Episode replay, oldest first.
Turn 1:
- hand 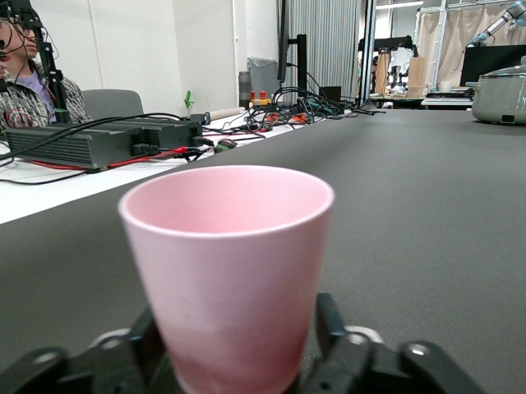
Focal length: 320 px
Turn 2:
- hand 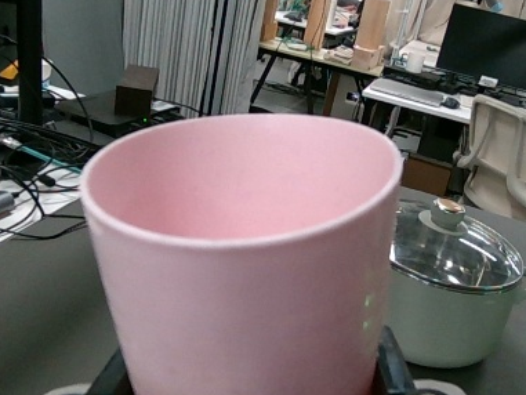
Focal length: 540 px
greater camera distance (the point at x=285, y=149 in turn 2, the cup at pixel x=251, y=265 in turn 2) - the point at x=285, y=149 in turn 2
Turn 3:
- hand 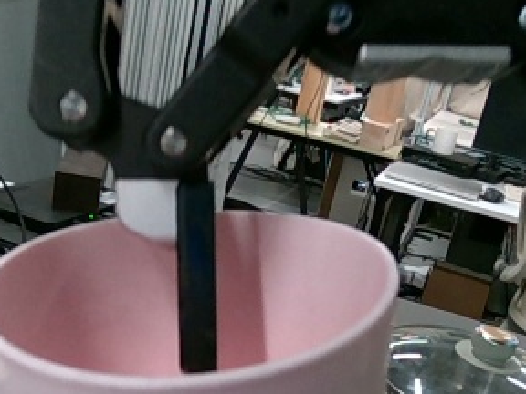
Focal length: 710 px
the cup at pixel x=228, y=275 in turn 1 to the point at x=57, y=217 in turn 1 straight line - 30.0 centimetres
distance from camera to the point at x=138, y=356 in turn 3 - 14.9 centimetres
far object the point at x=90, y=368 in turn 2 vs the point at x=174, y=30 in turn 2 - the point at x=174, y=30 in turn 2
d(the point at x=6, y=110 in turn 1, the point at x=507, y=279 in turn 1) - 163.8 centimetres
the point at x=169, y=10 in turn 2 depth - 245.0 centimetres
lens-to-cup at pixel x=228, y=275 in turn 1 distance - 9.2 centimetres
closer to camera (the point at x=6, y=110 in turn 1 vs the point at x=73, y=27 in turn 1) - the point at x=6, y=110 in turn 1
